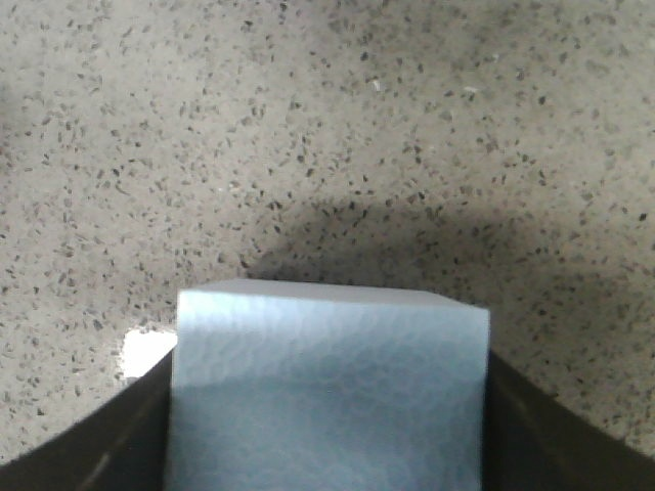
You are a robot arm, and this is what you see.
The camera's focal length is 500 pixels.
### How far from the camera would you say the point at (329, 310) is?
approximately 9.4 cm

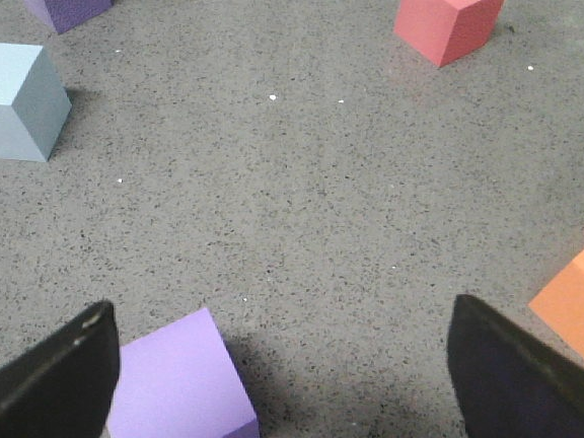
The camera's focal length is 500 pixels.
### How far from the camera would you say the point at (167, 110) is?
approximately 40.9 cm

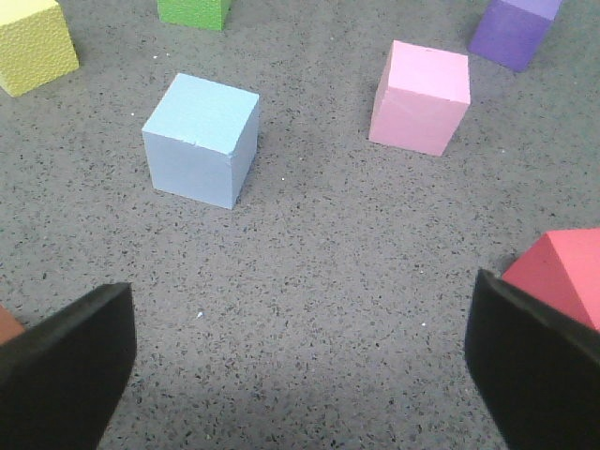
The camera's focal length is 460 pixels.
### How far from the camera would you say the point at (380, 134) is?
approximately 38.0 cm

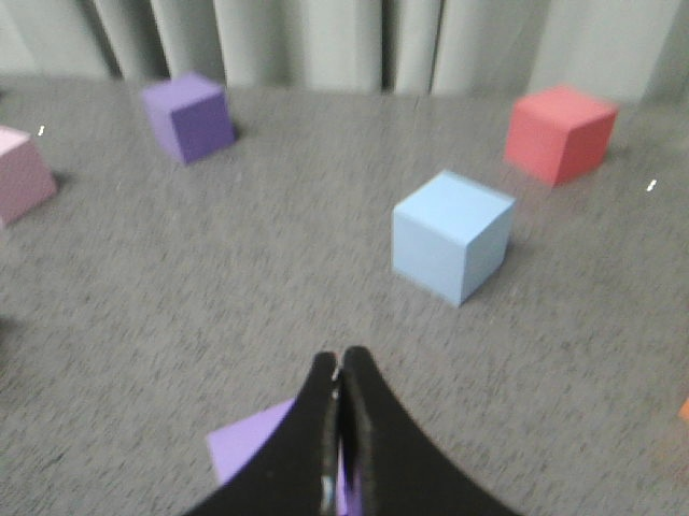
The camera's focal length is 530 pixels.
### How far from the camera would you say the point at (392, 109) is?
approximately 59.4 cm

